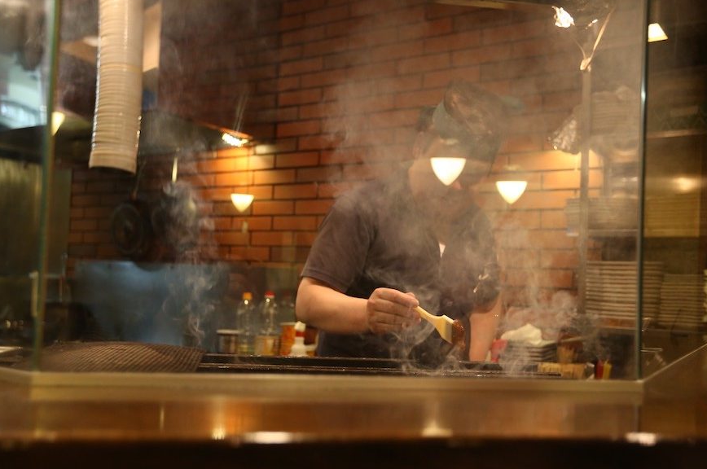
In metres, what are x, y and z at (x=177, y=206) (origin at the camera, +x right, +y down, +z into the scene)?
(-1.19, -0.19, 4.11)

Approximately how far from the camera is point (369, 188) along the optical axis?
2.03m

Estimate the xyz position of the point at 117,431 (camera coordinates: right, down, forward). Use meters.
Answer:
(-0.24, 0.20, 0.61)

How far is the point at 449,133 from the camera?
215 cm

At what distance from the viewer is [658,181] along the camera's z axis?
4.32ft

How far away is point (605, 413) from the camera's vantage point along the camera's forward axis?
2.63 feet

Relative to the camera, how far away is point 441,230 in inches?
82.3

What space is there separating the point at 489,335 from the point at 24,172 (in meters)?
4.08

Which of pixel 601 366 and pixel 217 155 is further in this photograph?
pixel 217 155

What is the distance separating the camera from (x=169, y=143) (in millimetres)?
3598

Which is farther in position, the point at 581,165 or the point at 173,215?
the point at 173,215

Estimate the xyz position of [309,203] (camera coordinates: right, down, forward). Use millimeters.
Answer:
(-262, -182, 3656)

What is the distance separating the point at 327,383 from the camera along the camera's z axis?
0.88 meters

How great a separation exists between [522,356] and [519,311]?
700 mm

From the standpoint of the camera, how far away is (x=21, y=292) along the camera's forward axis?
401 cm

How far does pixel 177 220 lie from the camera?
163 inches

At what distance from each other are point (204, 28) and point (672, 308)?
3.39 meters

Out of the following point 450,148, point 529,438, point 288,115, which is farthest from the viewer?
point 288,115

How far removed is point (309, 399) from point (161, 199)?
11.6ft

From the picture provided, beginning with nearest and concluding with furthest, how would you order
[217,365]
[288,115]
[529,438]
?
[529,438], [217,365], [288,115]

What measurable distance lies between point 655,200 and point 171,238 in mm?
3380

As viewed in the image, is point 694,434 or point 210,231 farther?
point 210,231

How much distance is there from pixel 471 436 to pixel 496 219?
221 cm
